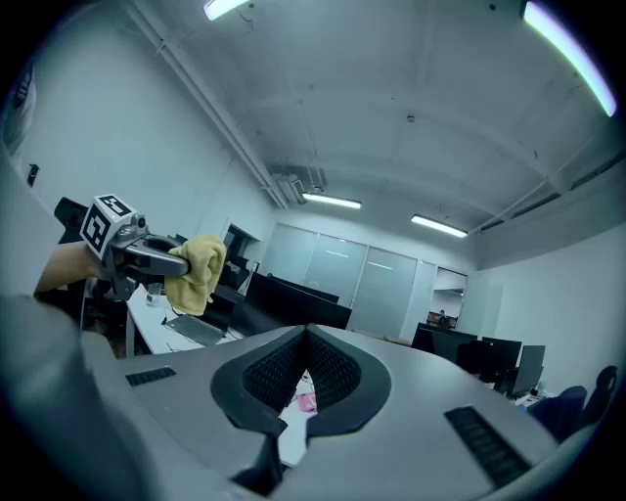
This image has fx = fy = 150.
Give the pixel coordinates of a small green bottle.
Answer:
I can't spot any small green bottle.
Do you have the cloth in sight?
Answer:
Yes.
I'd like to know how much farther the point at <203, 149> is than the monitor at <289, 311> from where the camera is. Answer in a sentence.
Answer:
That's about 0.91 m.
